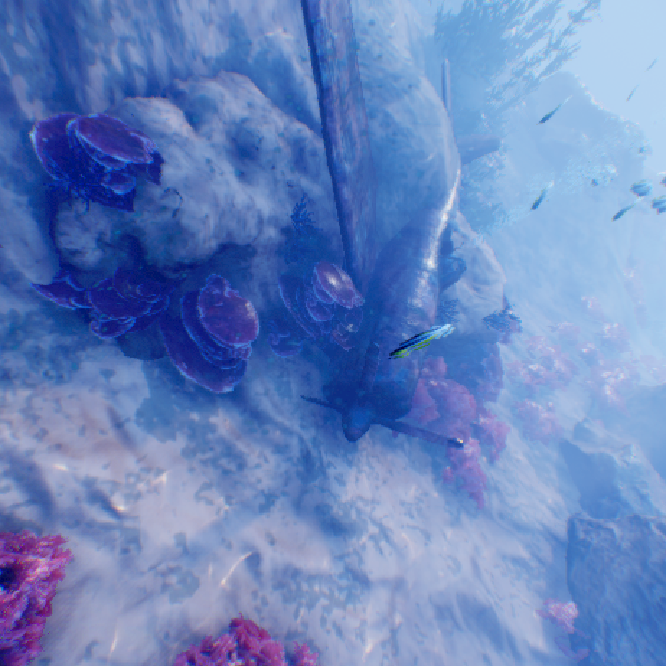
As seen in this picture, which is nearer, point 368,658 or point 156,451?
point 156,451

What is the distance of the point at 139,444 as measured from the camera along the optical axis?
5.61 metres

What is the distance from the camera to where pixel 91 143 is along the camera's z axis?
196 inches

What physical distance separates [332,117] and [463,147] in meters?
8.98

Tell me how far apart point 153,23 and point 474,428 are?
9984 mm

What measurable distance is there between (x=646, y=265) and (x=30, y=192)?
34831mm

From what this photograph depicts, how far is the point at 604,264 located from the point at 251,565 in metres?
23.3

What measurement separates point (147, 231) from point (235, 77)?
3.73m

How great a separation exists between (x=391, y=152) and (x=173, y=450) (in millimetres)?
7395

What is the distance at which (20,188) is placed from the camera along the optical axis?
205 inches

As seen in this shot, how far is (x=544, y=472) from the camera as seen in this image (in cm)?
1293

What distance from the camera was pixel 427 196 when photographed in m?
10.8

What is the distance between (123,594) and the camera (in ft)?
15.4

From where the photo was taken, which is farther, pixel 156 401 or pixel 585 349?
pixel 585 349

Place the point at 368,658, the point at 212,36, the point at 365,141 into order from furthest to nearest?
the point at 365,141 > the point at 212,36 > the point at 368,658

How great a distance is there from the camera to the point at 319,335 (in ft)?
25.1

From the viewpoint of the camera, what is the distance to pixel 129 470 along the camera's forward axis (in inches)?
213

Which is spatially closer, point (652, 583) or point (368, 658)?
point (368, 658)

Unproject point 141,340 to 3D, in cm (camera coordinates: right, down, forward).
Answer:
(-250, 10, 608)

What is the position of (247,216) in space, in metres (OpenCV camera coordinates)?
(-1.23, -1.68, 6.63)

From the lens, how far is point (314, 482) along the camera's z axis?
726 cm

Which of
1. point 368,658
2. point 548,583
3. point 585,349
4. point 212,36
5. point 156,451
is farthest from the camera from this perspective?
point 585,349

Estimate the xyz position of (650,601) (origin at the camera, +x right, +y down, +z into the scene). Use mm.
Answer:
(5720, 4821, 8295)
